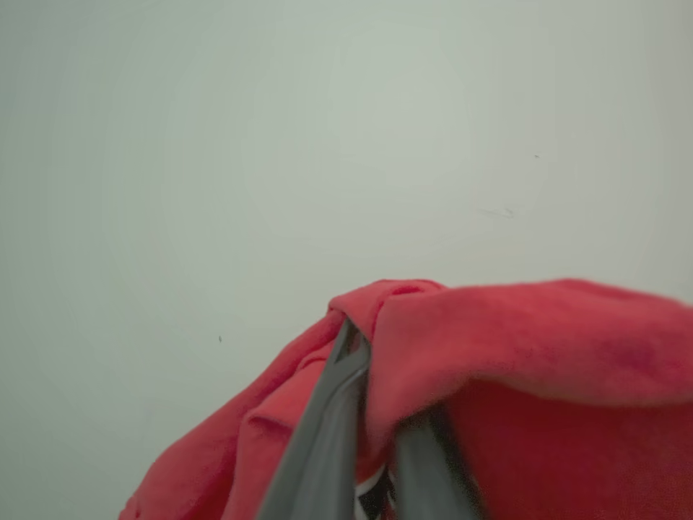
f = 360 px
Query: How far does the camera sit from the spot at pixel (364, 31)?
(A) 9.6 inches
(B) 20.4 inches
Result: (B) 20.4 inches
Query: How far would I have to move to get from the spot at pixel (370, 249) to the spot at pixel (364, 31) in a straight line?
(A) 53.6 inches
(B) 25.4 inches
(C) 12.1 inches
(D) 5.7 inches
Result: (C) 12.1 inches
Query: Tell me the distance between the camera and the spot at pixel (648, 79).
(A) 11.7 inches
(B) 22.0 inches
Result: (B) 22.0 inches
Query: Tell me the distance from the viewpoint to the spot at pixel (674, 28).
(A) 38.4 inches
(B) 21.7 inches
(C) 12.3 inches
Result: (B) 21.7 inches
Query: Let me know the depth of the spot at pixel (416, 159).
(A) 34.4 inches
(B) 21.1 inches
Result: (B) 21.1 inches
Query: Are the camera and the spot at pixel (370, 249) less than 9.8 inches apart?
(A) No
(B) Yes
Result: (A) No
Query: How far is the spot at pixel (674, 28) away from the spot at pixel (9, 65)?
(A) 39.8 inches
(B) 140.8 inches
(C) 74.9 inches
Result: (A) 39.8 inches
